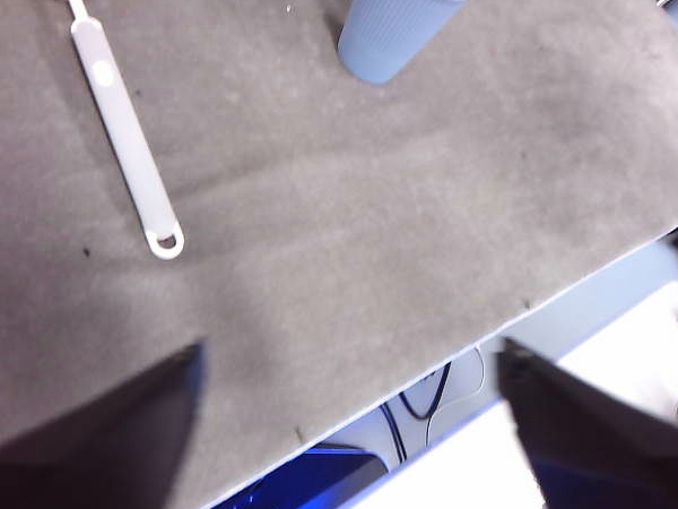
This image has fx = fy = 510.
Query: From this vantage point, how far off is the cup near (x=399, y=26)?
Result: 0.358 m or so.
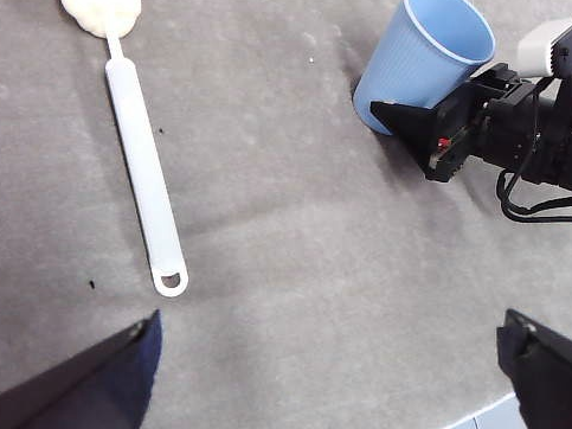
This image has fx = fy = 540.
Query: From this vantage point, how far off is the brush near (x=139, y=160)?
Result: 0.342 m or so.
